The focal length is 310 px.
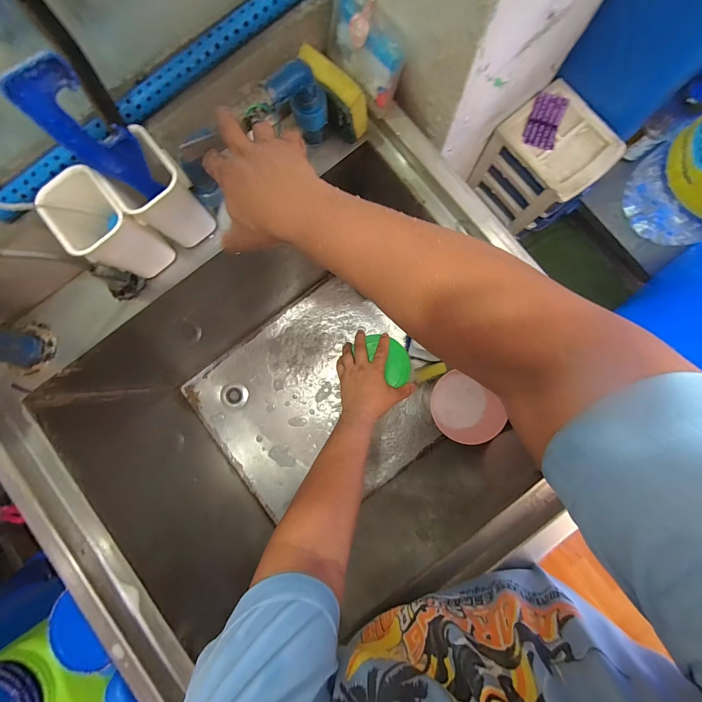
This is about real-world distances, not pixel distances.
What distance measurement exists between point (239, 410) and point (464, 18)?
826mm

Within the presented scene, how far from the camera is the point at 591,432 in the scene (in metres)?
0.150

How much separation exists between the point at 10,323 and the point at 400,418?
75.6 centimetres

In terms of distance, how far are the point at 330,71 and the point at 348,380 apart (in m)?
0.428

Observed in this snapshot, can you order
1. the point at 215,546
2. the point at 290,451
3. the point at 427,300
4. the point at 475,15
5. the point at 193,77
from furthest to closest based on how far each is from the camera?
the point at 290,451 > the point at 215,546 > the point at 193,77 > the point at 475,15 > the point at 427,300

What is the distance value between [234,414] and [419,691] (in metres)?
0.717

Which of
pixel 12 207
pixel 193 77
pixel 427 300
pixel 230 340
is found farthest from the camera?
pixel 230 340

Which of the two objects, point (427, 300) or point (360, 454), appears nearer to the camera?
point (427, 300)

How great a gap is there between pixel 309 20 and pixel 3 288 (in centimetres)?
54.5

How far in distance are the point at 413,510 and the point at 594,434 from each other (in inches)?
31.18

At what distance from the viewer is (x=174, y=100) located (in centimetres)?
39.7

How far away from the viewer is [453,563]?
0.402 m

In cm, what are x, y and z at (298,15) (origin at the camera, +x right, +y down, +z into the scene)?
(-6.7, -42.7, 39.8)

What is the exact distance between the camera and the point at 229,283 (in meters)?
0.890

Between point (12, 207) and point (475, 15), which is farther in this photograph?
point (12, 207)

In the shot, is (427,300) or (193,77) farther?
(193,77)

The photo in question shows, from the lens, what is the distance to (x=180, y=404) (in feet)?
2.735

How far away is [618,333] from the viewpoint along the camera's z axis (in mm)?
162

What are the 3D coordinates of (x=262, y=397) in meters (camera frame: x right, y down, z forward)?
(-0.236, 0.124, 0.836)

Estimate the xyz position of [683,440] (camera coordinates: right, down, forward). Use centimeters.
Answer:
(14.0, 3.8, 13.2)

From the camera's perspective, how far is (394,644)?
30.8cm

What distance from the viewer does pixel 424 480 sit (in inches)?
32.72

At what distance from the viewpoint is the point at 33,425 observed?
45.1cm
